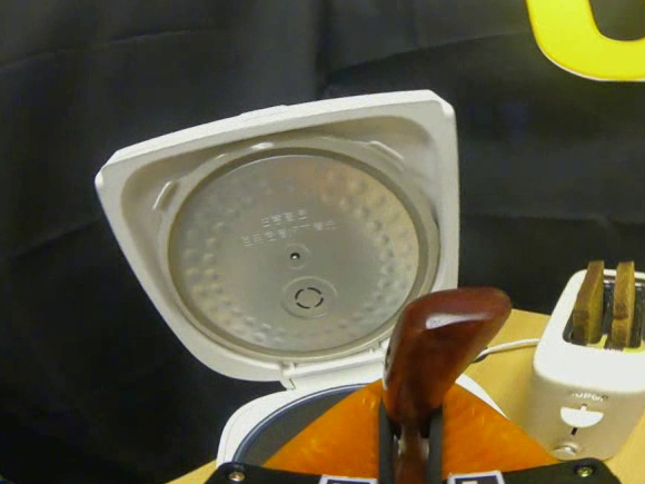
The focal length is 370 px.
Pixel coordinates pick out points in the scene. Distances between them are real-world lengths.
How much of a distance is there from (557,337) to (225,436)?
307mm

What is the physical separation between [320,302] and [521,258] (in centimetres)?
52.1

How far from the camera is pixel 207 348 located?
264 mm

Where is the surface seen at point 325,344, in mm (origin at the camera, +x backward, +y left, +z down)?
(-284, 1, 95)

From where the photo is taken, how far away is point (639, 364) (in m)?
0.19

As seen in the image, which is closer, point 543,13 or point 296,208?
point 296,208

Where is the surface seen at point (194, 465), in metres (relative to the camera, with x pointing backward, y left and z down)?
(-0.792, 0.418, 0.711)

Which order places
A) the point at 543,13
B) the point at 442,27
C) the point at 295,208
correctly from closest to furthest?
the point at 295,208 → the point at 543,13 → the point at 442,27

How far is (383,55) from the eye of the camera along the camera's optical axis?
0.66 meters

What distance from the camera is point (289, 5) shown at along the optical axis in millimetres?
758

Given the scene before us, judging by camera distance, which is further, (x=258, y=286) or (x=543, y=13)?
(x=543, y=13)

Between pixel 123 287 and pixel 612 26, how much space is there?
3.960 feet

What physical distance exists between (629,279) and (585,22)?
1.625 feet

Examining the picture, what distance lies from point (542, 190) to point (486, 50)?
1.028ft

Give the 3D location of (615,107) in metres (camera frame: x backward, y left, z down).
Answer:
(-0.391, -0.455, -0.249)

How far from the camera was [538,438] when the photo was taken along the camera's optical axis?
10.74 inches

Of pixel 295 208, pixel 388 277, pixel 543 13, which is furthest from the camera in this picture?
pixel 543 13

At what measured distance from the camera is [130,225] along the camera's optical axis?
20.8cm

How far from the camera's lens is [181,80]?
2.418 feet

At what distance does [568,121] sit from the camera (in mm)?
461

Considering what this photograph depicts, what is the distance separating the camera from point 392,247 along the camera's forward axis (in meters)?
0.25

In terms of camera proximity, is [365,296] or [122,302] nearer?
[365,296]

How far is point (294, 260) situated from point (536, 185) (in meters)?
0.51
